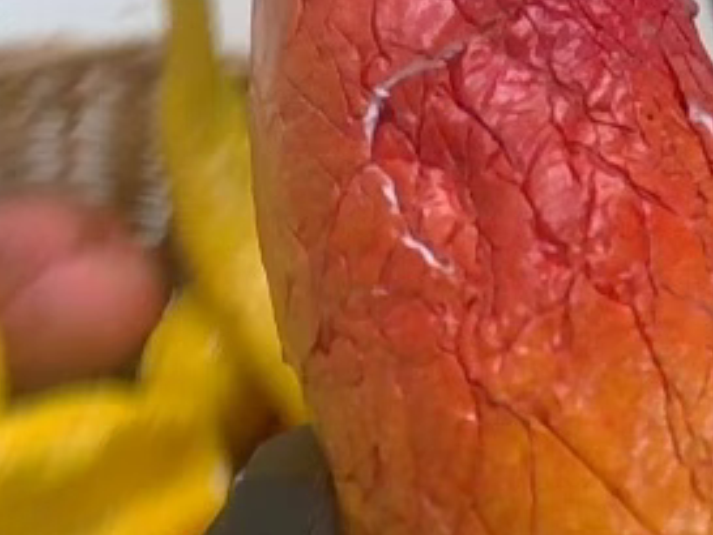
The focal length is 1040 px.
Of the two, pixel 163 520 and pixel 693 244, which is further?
pixel 163 520

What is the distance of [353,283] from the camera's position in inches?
3.03

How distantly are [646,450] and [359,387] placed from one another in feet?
0.07

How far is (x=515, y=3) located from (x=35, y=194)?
240 mm

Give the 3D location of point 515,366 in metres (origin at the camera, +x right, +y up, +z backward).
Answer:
(0.011, -0.007, -0.068)

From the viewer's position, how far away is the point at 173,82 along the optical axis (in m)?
0.28

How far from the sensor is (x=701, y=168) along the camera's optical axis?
7.8 centimetres

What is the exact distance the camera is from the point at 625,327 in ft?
0.22

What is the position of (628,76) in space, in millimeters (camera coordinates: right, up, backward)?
(22, 15, -82)

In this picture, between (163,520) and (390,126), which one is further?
(163,520)

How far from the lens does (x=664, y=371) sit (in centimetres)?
6.7

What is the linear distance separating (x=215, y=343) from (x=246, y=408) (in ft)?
0.06

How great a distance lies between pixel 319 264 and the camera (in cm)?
8.1

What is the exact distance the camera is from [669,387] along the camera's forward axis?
2.61 inches

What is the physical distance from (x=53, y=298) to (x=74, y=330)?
0.40 inches

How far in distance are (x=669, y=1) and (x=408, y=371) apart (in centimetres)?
4.4

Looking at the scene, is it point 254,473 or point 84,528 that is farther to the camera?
point 84,528

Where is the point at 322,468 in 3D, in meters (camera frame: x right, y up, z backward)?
(-0.002, -0.015, -0.077)

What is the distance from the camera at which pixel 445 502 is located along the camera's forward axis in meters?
0.07

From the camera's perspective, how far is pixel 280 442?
0.08 meters

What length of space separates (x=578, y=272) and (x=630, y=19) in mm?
27
